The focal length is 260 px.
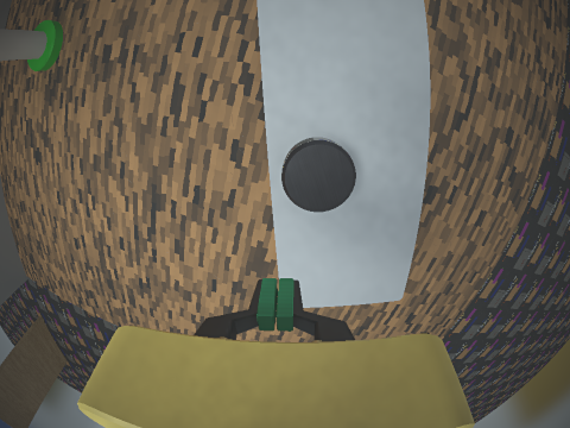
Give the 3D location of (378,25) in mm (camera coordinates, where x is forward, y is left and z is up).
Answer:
(233, -110, 223)

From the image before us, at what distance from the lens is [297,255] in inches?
14.34

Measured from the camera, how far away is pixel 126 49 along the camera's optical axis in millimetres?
250

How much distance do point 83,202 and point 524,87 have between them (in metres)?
0.74

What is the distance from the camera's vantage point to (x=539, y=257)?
1.12 metres

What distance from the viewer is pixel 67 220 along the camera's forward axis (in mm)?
365

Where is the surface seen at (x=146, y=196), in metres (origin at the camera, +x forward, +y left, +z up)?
(0.338, 0.203, 0.025)

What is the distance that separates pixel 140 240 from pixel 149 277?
7.7 centimetres

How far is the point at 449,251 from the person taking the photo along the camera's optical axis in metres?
0.36

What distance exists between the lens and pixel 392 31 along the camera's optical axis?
9.21 inches

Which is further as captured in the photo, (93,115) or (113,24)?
(93,115)

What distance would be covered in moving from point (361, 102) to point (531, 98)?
1.000 ft

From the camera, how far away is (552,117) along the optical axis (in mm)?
244

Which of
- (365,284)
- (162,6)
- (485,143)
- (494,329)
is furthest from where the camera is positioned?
(494,329)

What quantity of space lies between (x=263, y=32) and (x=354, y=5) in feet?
0.38

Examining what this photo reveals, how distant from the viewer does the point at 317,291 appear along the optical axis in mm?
392

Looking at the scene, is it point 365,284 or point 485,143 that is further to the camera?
point 365,284
